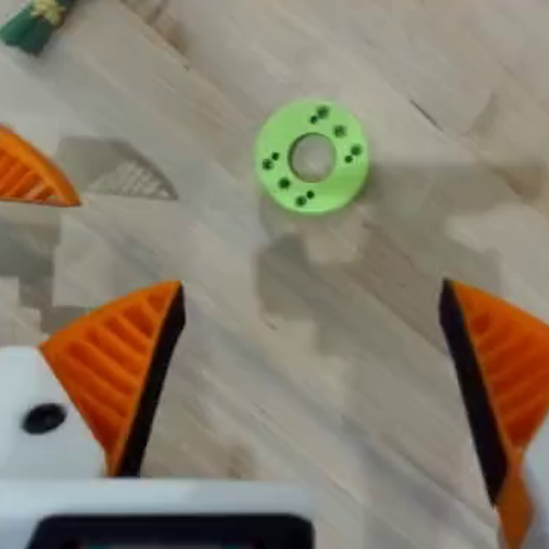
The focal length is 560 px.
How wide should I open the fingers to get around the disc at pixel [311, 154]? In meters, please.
For the disc at pixel [311, 154], the width is 0.086 m.

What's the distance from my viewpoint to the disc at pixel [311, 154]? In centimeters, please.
Seen from the camera, the disc at pixel [311, 154] lies at a depth of 44.5 cm.

